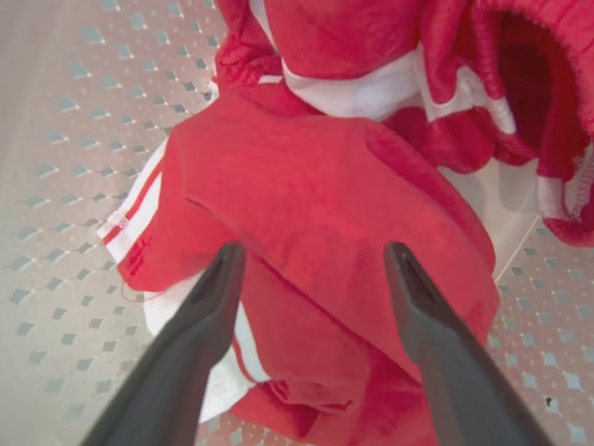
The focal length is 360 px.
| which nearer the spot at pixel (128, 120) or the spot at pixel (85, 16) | The spot at pixel (85, 16) |
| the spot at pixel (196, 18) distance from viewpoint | 18 cm |
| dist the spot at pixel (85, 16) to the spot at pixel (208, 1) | 7 cm |
